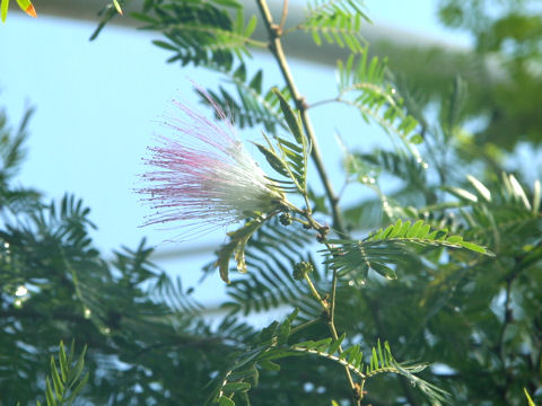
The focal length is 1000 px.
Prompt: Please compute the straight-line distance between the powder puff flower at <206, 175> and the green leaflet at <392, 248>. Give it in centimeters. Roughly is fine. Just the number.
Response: 5

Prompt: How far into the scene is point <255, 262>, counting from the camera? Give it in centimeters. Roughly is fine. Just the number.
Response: 35

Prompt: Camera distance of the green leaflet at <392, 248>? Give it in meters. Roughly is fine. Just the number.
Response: 0.26

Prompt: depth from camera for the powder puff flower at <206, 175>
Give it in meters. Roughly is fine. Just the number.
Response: 0.27

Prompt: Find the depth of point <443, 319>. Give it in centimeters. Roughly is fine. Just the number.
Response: 36

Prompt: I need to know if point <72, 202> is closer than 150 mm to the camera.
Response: no

